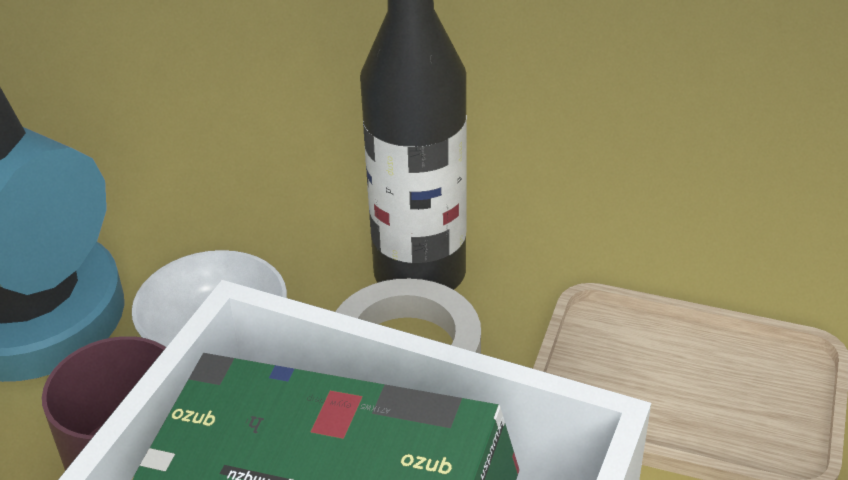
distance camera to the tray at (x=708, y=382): 84 cm
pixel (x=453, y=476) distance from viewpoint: 53 cm
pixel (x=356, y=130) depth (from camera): 109 cm
